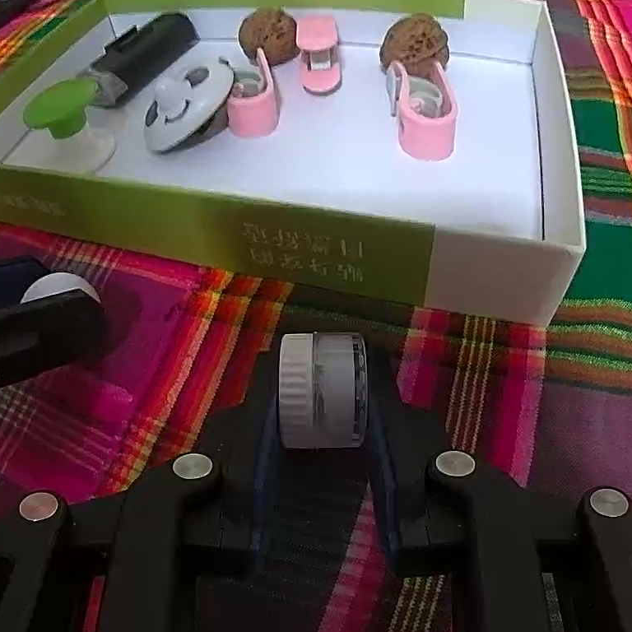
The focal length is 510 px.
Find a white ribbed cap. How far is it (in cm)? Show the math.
Pixel: (322, 389)
Edge pixels: (277, 391), (368, 391)
Span in pixels = 368 - 277 = 91 px
Physical span: about 1.9 cm
Distance from the camera = focal length * physical span / span in pixels = 510 * 1.9 / 91 = 10.6 cm
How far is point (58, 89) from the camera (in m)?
0.188
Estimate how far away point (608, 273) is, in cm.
14.2
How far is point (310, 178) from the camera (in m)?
0.182
